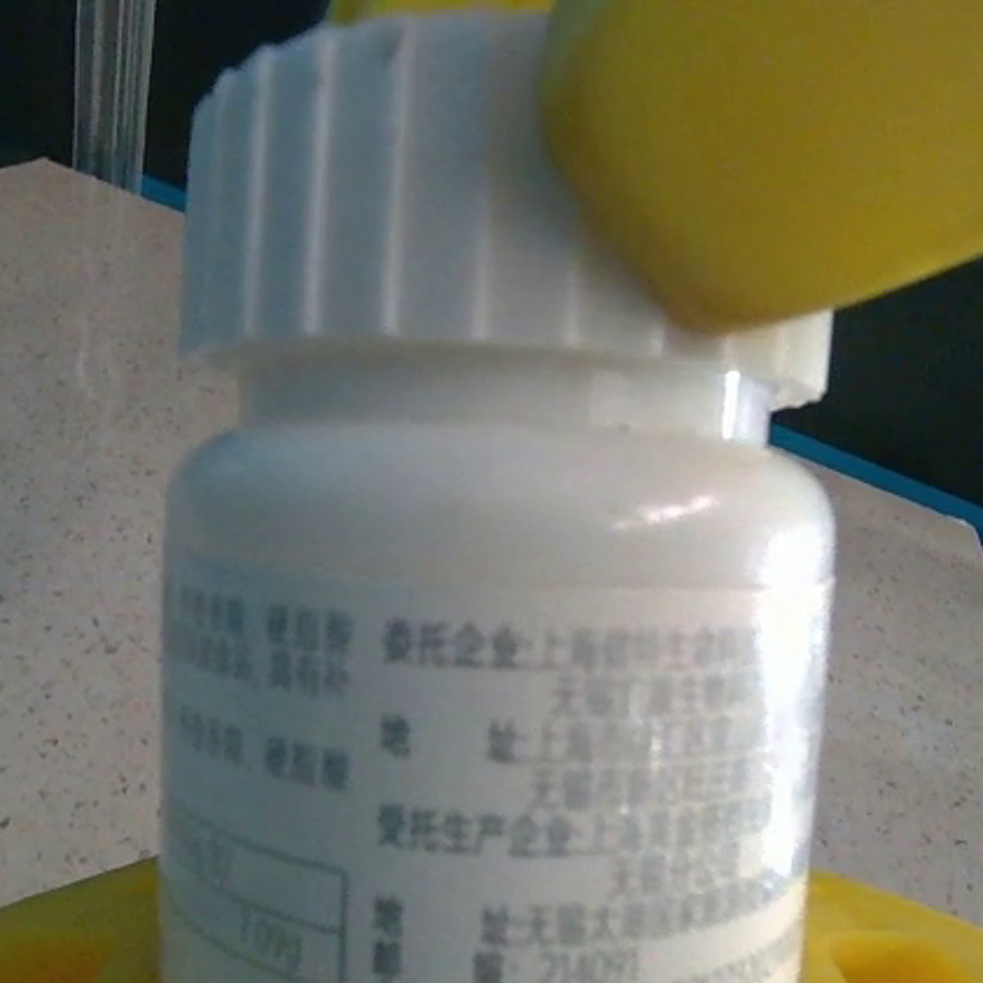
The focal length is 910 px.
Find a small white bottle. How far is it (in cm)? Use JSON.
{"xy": [500, 701], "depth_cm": 4.9}
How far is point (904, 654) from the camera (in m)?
0.446
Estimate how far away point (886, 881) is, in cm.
32.3
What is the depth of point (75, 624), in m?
0.317
